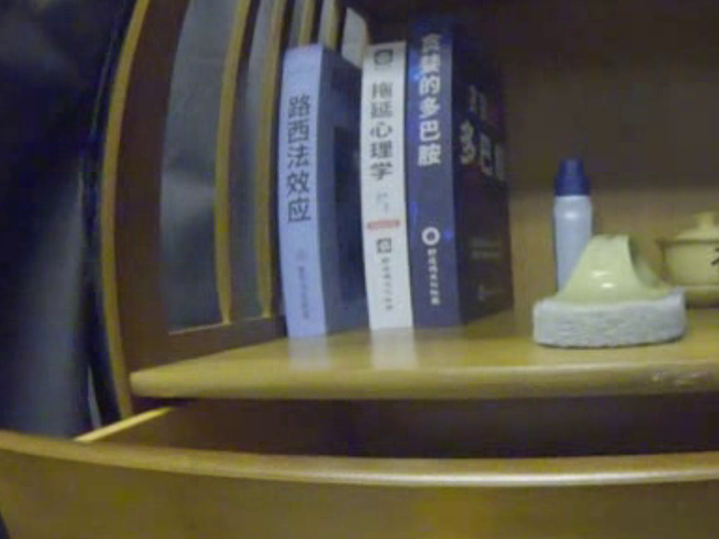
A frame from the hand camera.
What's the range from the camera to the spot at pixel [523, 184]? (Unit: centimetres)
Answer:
57 cm
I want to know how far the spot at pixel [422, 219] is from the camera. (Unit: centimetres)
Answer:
44 cm
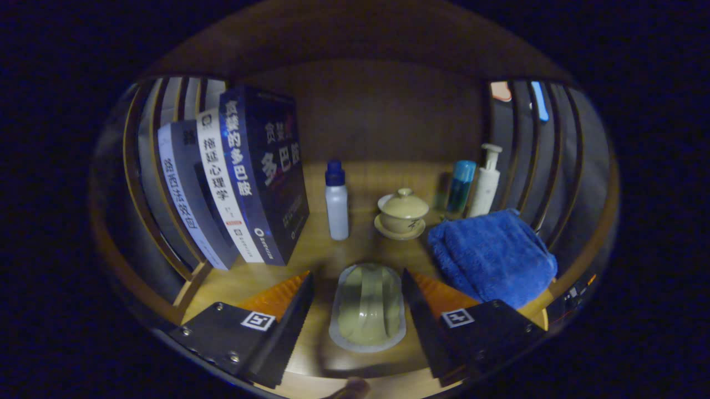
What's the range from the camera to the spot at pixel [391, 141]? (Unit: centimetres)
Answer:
30 cm
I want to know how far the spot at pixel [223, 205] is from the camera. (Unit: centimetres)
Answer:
17 cm
